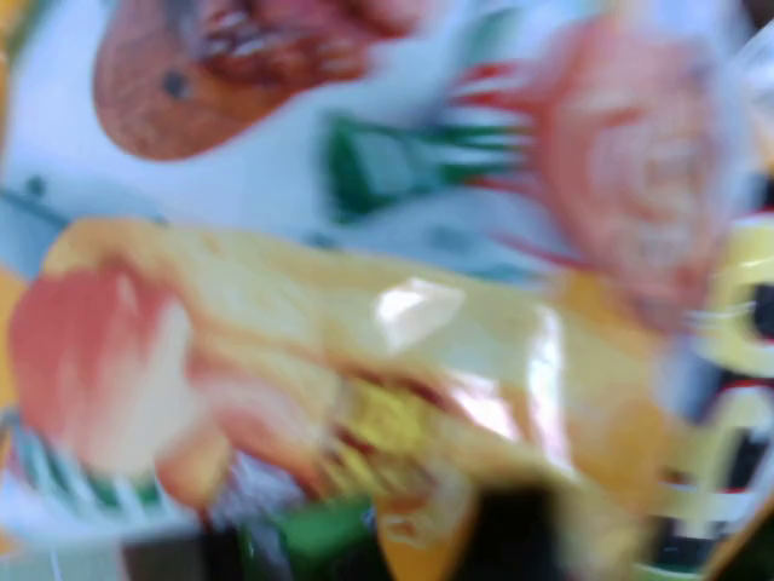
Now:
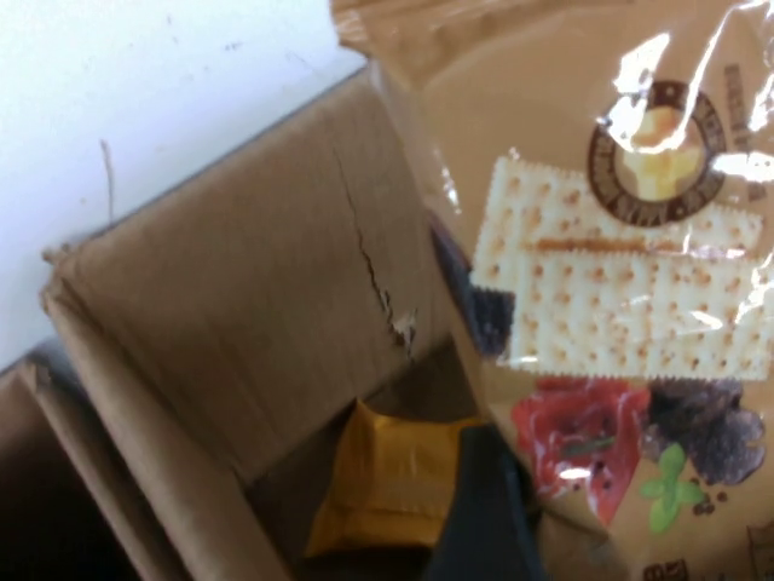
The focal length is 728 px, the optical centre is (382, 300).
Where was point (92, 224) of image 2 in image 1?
out of view
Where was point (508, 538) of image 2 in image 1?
on the gripper
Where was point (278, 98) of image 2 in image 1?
out of view
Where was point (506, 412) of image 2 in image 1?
moved
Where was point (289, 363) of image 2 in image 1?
out of view
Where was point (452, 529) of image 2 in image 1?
on the gripper
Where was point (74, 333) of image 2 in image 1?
out of view
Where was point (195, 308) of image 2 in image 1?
out of view
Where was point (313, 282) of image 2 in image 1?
out of view
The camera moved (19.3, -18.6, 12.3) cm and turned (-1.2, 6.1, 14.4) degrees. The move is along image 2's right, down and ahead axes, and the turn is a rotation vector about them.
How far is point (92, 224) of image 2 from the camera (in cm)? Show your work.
Match in image 1: out of view, so can't triangulate
Estimated depth ~ 19.9 cm
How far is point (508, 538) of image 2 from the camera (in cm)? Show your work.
Match in image 1: it moves with the camera, so can't triangulate
Estimated depth ~ 8.0 cm
